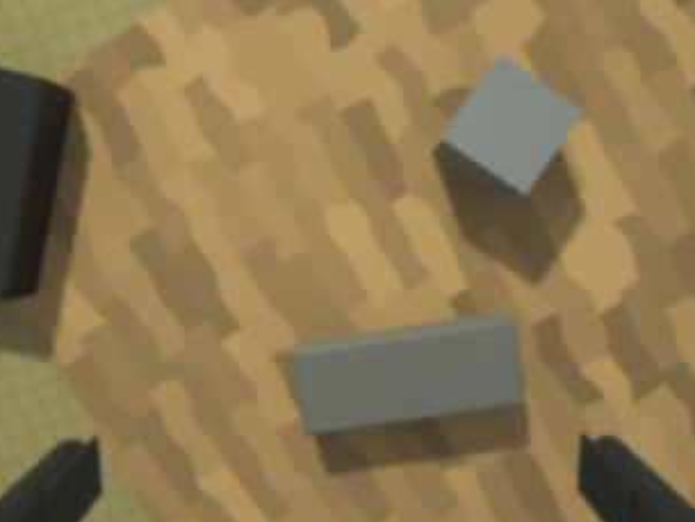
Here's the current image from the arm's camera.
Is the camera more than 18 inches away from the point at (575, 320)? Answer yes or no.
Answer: no
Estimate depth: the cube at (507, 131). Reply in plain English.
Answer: Its depth is about 8.5 inches.
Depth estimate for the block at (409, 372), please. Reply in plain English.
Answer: Its depth is about 9.1 inches.
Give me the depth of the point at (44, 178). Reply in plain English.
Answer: The camera is 9.4 inches from the point at (44, 178).
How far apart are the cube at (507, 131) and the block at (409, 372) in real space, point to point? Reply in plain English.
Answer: About 3.6 inches apart.
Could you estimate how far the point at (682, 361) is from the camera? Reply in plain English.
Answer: It's about 9.9 inches away.
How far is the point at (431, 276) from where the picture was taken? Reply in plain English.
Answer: About 9.9 inches.
